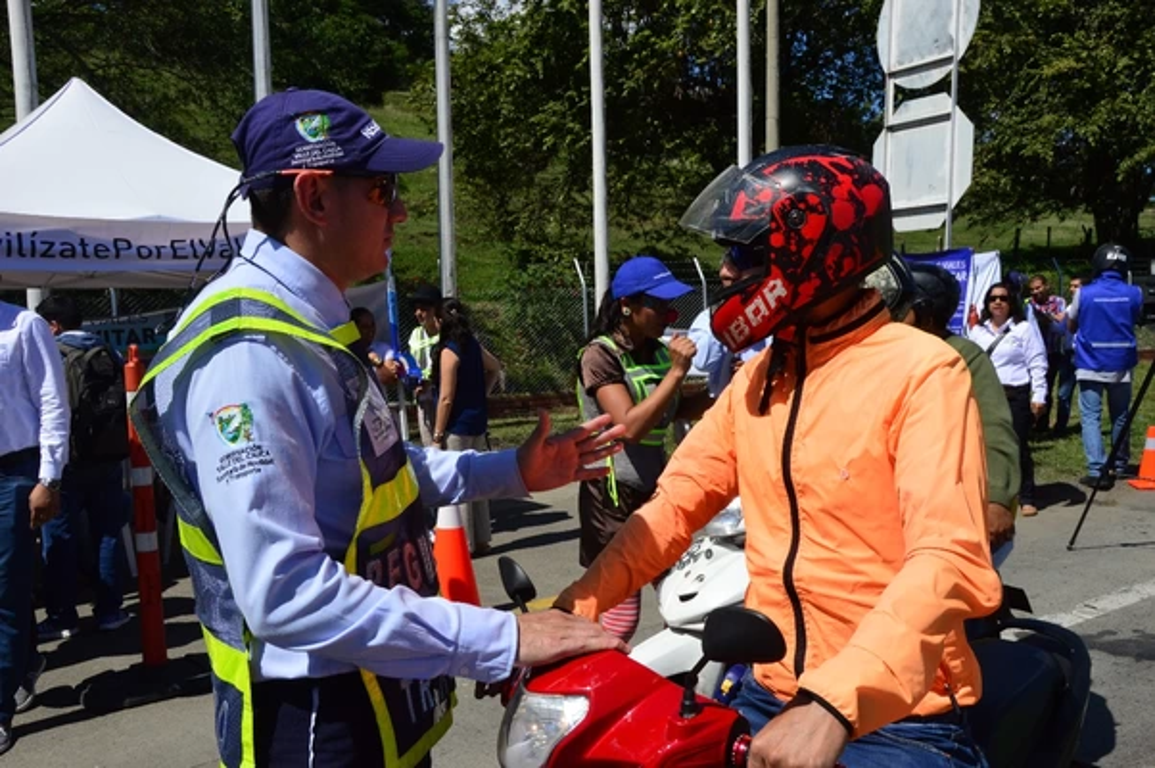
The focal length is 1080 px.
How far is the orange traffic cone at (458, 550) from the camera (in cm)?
370.7
